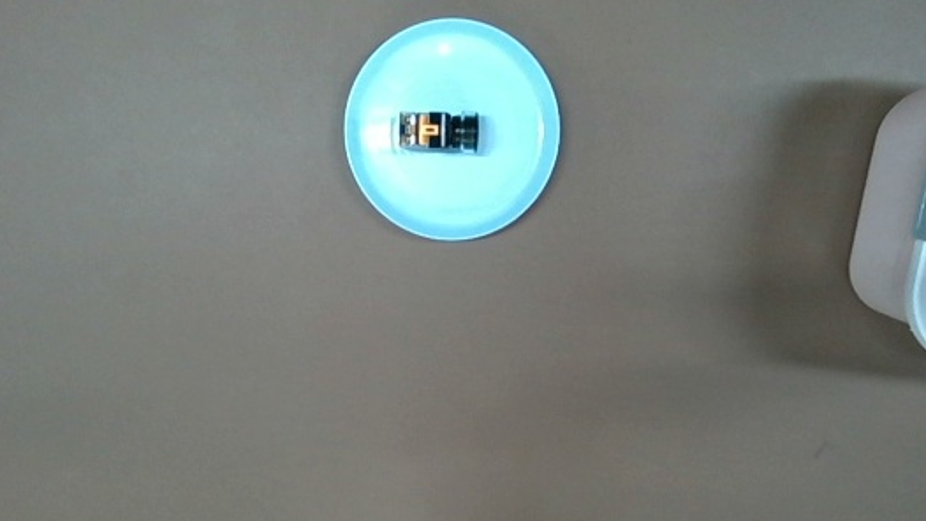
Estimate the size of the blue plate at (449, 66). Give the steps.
Physical size ≈ 18.5 cm
Opposite edges: (452, 20), (452, 240)
Size in pixels = 240 - 20 = 220 px
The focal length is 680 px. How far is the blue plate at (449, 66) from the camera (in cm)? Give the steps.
Depth = focal length × physical size / size in pixels = 680 × 18.5 / 220 = 57.2 cm
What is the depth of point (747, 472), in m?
0.660
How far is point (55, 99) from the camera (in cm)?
60.4
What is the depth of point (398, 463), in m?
0.664
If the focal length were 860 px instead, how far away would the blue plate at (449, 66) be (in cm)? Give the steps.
Depth = focal length × physical size / size in pixels = 860 × 18.5 / 220 = 72.3 cm
